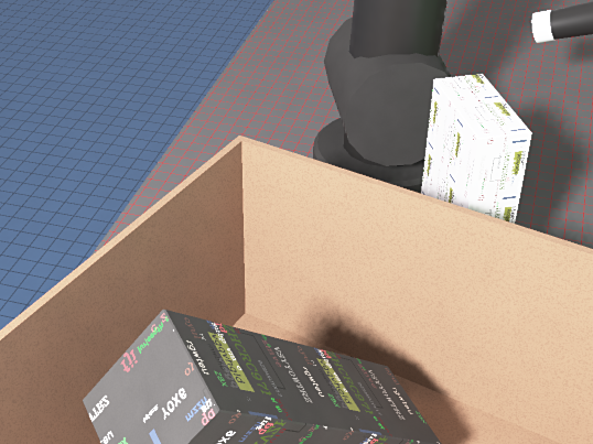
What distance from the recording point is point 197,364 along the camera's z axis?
48.3 cm

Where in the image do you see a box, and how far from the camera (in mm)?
(250, 420), 483 mm

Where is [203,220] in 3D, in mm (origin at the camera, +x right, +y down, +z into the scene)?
(-67, -1, 698)

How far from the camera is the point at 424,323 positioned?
71.0 centimetres

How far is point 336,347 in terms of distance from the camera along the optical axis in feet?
2.537

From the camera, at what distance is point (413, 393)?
73.8 centimetres

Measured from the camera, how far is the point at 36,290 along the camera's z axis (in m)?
2.092

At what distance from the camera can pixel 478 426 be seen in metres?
0.713

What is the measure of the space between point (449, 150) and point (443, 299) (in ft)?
0.479

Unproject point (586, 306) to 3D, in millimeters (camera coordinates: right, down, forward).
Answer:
(185, 54, 630)

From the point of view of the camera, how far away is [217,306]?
0.761 meters

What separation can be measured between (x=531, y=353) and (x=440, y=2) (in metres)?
0.334

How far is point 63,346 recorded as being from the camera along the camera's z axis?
593 mm
